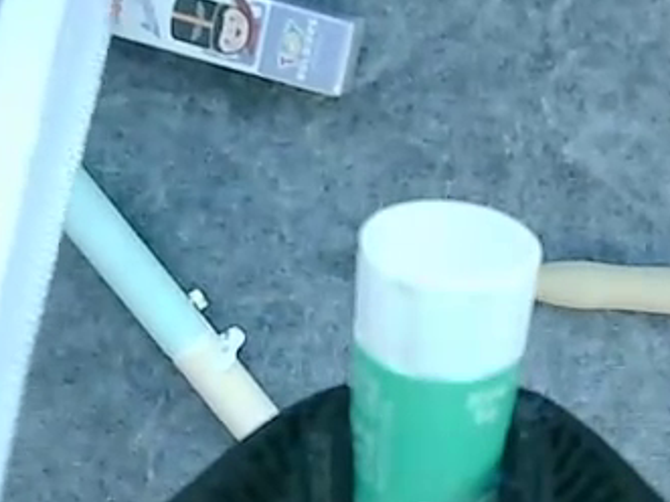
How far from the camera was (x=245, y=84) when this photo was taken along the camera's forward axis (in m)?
0.211

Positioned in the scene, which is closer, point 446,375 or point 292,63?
point 446,375

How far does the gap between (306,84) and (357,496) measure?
0.101m

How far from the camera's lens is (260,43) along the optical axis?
0.195m

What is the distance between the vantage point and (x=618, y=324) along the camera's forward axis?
0.212m

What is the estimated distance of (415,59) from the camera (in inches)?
7.97

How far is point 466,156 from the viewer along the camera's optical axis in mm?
207

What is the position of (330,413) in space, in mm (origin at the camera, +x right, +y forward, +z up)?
(0, 122, -22)

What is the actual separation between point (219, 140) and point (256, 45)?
0.030 meters

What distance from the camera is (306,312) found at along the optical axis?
0.743ft

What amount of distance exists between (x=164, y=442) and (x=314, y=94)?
100 millimetres

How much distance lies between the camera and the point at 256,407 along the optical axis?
0.757 feet

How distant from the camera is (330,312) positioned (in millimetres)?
225

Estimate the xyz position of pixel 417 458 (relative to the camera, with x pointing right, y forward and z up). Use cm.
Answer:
(1.0, 11.3, -2.6)

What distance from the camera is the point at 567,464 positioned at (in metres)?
0.110

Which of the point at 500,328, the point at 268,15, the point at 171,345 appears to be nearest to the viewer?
the point at 500,328

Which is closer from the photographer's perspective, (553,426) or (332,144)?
(553,426)

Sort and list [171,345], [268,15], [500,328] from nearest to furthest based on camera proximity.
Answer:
[500,328] < [268,15] < [171,345]

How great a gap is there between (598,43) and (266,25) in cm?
7.1

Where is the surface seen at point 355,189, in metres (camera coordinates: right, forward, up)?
(0.005, 0.215, 0.014)

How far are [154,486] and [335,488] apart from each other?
14.4cm

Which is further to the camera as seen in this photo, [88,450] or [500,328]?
[88,450]

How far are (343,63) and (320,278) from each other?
2.17 inches
